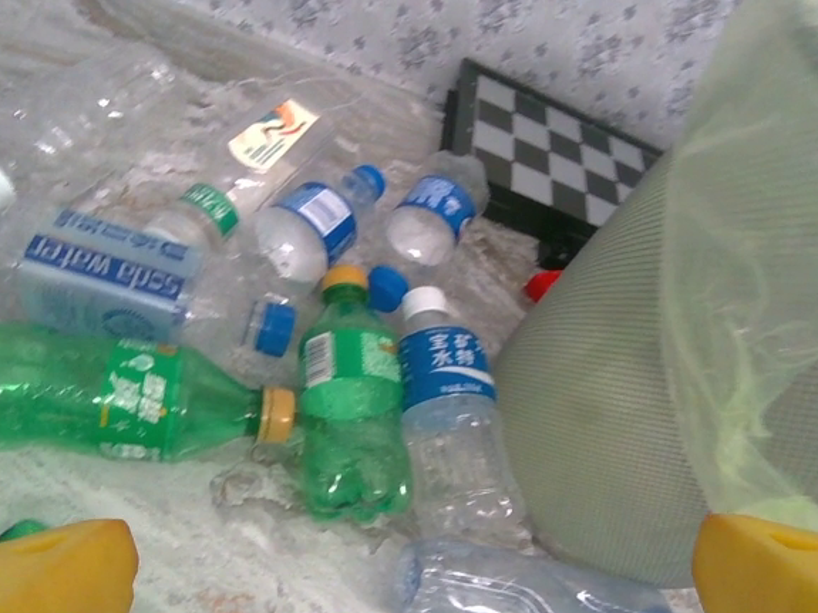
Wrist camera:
Query: Pretend the robot grabs the plastic bottles at x=352, y=408 and brings it to the bin at x=611, y=424. Does the gripper carry it left or right in the frame?
Result: right
Query: Would the fingertips move past the plastic bottles at x=352, y=408 with the gripper advancing 80 millimeters? (yes/no)
Result: No
